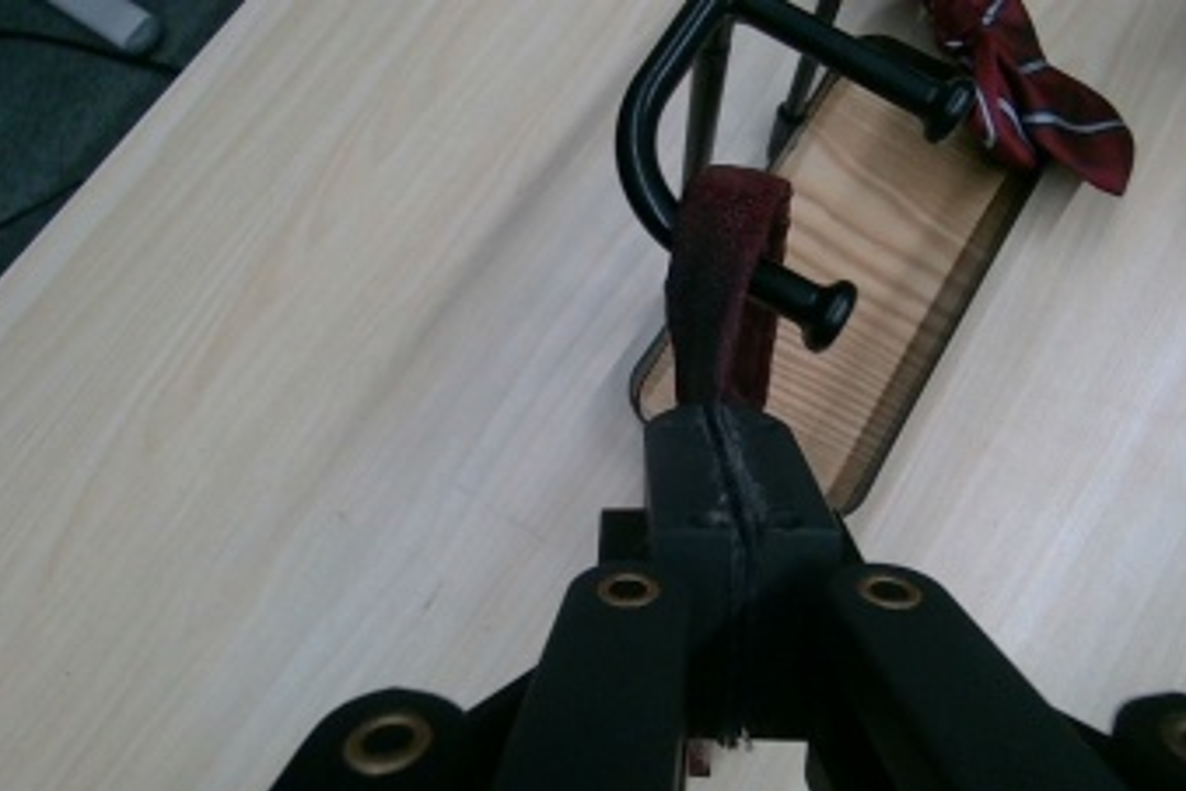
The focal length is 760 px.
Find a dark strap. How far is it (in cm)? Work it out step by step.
Position in the image: (732, 204)
Edges: (711, 400), (735, 170)
Span in the image = √((735 - 711)² + (400 - 170)²) = 231 px
Real span ≈ 3.7 cm
Depth = focal length × real span / span in the image = 760 × 3.7 / 231 = 12.2 cm
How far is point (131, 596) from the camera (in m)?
0.31
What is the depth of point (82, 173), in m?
1.15
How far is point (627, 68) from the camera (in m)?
0.36
